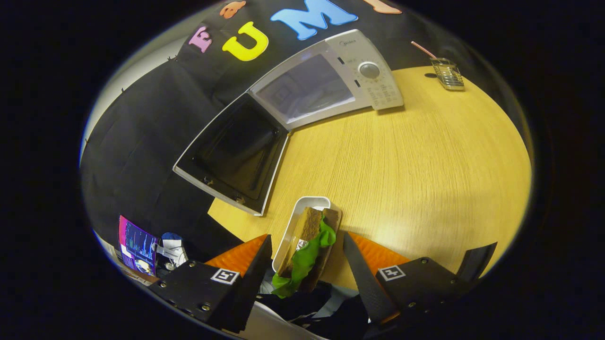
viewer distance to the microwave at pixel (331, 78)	12in
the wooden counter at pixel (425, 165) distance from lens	8in
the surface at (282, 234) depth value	12in
